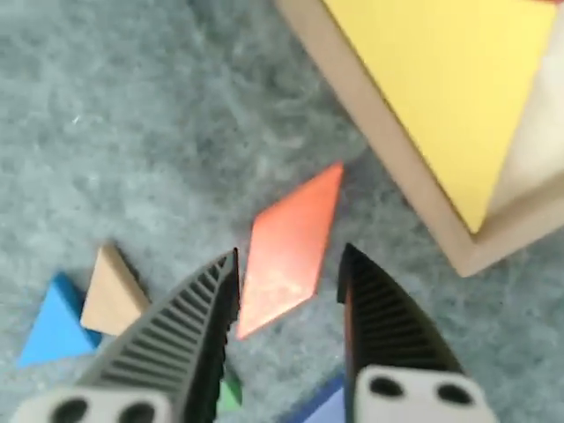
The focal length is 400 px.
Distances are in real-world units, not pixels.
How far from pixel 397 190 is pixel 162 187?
0.082 metres

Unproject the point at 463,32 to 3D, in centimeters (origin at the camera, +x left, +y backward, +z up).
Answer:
(-5.2, -11.4, 5.2)

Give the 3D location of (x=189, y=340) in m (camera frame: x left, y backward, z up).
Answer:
(0.020, -0.088, -0.028)

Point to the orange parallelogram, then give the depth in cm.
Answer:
(291, 239), 13.5 cm

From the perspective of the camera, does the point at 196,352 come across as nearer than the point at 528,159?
Yes

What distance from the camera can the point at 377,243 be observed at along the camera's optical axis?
0.146 meters

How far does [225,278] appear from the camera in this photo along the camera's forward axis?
0.363 feet

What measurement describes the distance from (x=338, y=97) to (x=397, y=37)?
24 mm

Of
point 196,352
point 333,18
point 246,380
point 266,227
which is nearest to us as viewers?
point 196,352

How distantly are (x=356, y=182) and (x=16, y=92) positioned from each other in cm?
11.5

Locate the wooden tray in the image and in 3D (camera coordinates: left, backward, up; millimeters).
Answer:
(388, 132), at (-34, -127, 26)

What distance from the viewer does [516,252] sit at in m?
0.148

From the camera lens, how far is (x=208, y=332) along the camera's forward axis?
0.092 metres

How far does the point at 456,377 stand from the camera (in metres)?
0.076

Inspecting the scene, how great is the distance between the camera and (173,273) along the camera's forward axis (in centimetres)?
15.2

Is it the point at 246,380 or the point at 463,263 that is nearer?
the point at 463,263

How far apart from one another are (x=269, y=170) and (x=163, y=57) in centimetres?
4.8

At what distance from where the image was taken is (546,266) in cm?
15.1

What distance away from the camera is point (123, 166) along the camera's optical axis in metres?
0.137
